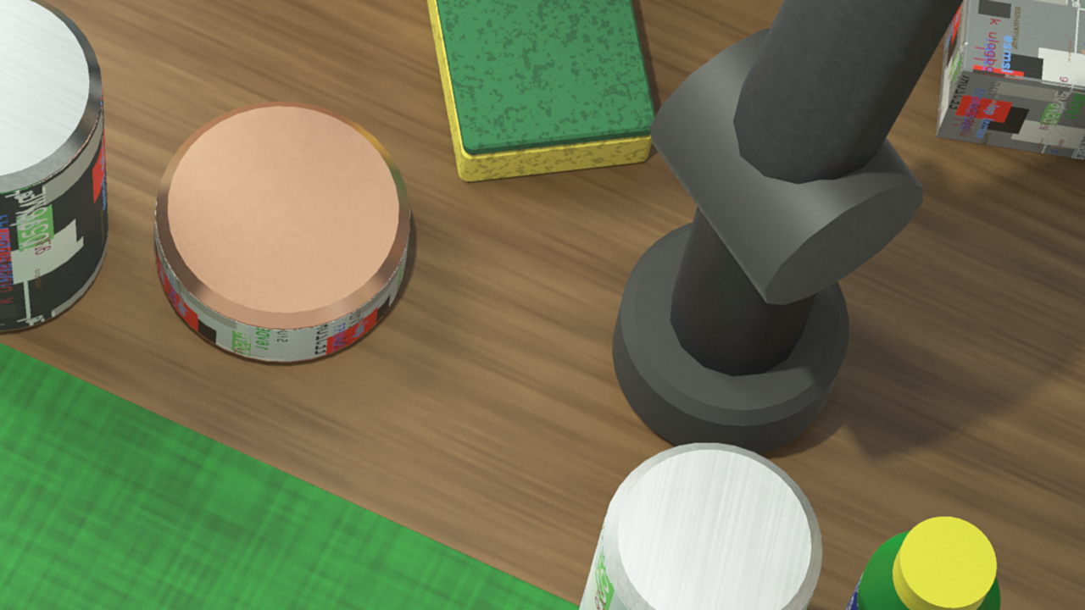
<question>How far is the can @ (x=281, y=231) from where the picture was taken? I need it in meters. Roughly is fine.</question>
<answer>1.2 metres, roughly.</answer>
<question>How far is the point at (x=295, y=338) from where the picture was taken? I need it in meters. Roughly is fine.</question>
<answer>1.2 metres, roughly.</answer>
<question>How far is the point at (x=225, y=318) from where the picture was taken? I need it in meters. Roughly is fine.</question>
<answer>1.2 metres, roughly.</answer>
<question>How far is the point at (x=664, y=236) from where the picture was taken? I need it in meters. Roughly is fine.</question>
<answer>1.2 metres, roughly.</answer>
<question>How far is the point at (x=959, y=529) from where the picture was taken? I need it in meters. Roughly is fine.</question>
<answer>1.1 metres, roughly.</answer>
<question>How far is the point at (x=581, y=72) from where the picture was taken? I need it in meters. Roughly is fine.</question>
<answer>1.3 metres, roughly.</answer>
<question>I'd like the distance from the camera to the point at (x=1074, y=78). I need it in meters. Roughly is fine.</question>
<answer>Looks like 1.2 metres.</answer>
